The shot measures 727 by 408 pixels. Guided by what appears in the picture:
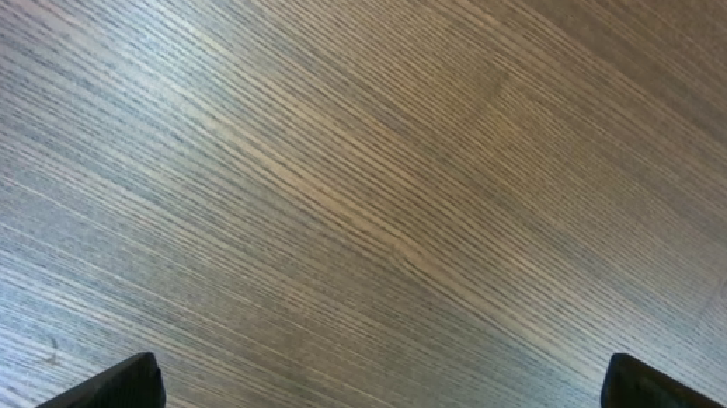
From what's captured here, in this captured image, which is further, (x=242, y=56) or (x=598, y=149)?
(x=598, y=149)

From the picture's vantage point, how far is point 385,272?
205 mm

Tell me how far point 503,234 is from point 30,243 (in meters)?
0.20

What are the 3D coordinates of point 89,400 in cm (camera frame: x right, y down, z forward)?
(-4.4, 3.2, 7.4)

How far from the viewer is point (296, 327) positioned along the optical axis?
200 millimetres

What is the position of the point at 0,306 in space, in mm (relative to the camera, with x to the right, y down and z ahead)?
(-142, 40, 183)

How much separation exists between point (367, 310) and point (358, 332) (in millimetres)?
11

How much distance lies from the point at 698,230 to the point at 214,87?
249mm

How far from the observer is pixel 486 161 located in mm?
209

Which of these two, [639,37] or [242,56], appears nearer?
[242,56]

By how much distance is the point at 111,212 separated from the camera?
187 millimetres

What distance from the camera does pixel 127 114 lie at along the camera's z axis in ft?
0.61

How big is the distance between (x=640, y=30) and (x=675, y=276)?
12.8cm

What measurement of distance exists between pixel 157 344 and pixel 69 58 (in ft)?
0.39

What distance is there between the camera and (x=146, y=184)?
0.19m

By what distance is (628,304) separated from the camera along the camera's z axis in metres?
0.23

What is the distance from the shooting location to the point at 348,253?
202 millimetres

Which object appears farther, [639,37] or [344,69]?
[639,37]

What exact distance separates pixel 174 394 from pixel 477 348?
137 mm

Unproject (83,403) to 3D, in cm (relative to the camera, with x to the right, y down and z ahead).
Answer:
(-4.4, 3.2, 7.3)

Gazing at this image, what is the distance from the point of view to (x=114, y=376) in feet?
0.27
